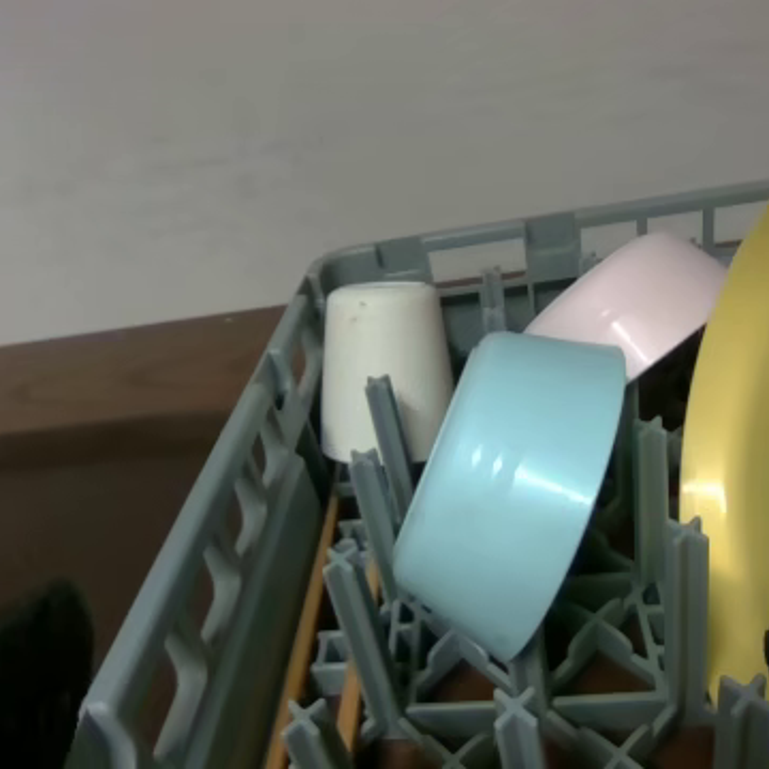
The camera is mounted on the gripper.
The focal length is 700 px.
Robot, is the light blue bowl at (x=503, y=503) under 50 millimetres from your finger tips?
[A] Yes
[B] No
Answer: B
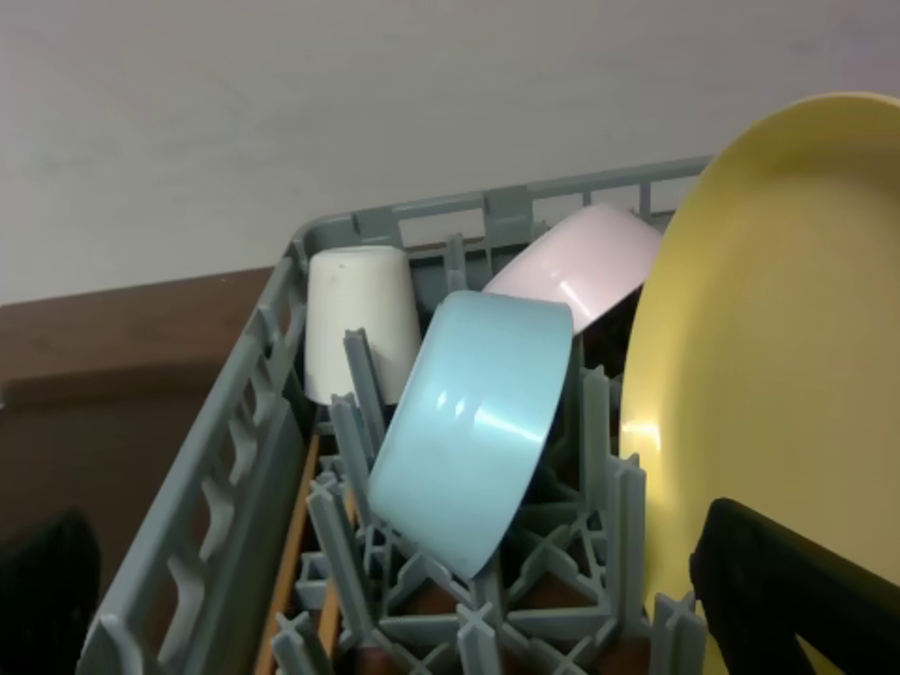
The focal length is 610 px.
Robot, is the white cup at (x=360, y=280) under 160 millimetres from your finger tips?
[A] No
[B] Yes
Answer: A
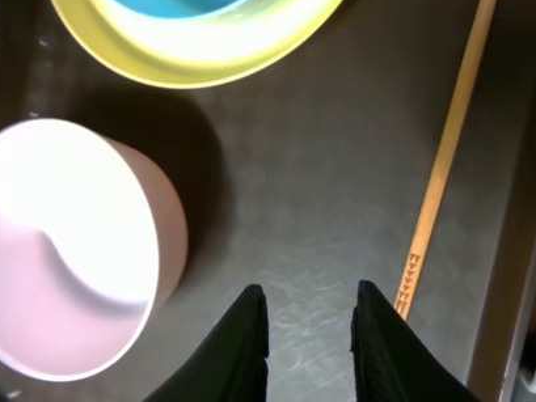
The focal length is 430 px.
Robot, is the bowl at (x=64, y=237) under 100 millimetres from your finger tips?
[A] Yes
[B] No
Answer: B
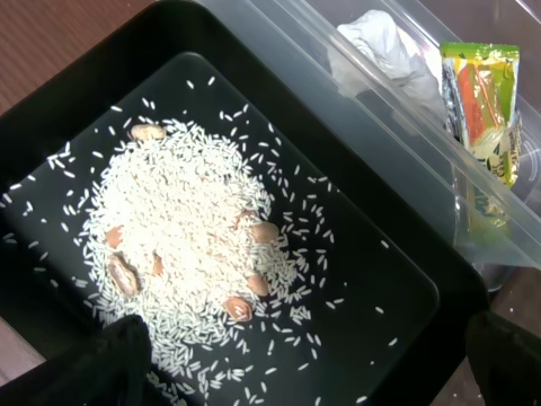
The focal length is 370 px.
Robot, is the shallow black rectangular tub at (x=409, y=277) under 90 millimetres from your finger tips?
[A] Yes
[B] No
Answer: B
